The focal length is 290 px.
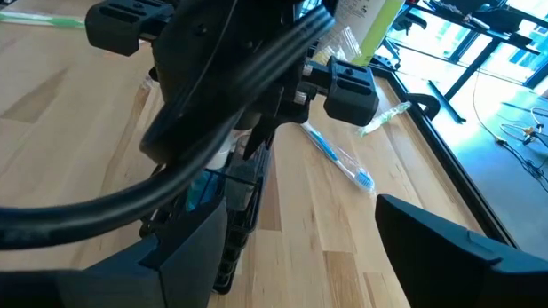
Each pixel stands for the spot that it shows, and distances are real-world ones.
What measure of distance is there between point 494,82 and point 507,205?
279.7cm

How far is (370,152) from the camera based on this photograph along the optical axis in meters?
0.461

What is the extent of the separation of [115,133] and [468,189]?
50.7 centimetres

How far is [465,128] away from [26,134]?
333.1 cm

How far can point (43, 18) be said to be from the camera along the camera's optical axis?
0.424 metres

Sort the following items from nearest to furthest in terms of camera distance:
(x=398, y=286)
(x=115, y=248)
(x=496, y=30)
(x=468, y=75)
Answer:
(x=115, y=248) → (x=398, y=286) → (x=496, y=30) → (x=468, y=75)

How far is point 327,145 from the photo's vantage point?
0.427 metres

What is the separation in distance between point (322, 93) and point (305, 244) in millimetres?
182

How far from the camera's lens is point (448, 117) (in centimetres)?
286.8

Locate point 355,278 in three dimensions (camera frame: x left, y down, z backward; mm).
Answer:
(-85, 129, -295)

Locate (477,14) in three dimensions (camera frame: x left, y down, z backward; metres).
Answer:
(-1.709, -1.173, -2.354)

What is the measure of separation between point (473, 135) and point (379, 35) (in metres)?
2.855

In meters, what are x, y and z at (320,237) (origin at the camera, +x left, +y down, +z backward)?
(-0.051, 0.093, -0.317)

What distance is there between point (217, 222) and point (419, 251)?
0.198ft

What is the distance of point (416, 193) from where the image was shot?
1.386 ft

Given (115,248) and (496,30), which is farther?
(496,30)

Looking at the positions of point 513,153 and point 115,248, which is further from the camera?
point 513,153

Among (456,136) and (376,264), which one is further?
(456,136)

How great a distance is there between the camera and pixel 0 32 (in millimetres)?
384

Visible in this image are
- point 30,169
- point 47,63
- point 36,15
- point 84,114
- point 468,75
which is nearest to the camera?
point 30,169

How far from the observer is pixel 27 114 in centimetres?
31.0

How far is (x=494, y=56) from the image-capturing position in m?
3.664

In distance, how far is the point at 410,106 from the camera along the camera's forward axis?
0.604 m
